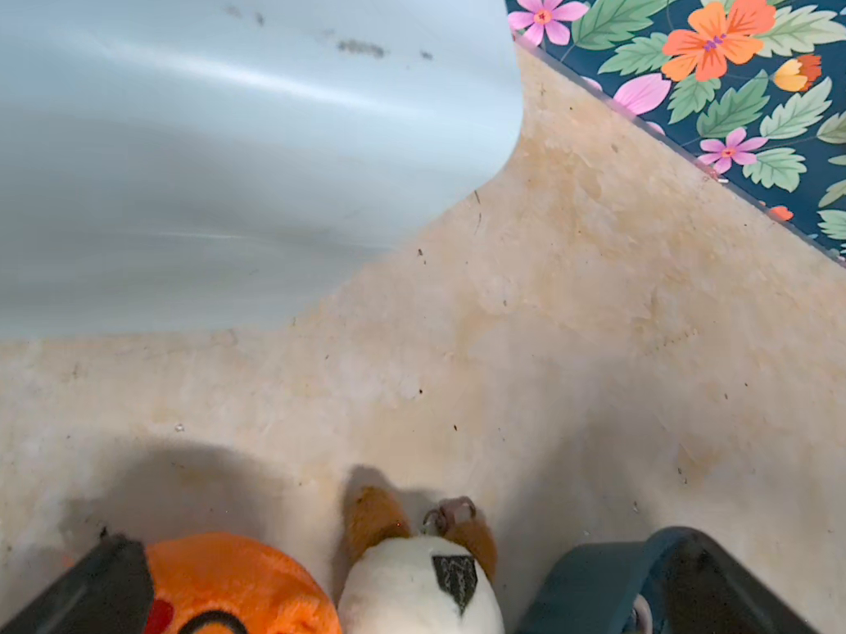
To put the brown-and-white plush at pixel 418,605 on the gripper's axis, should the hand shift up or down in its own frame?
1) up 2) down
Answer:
2
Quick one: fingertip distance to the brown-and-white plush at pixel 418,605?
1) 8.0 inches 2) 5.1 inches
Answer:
2
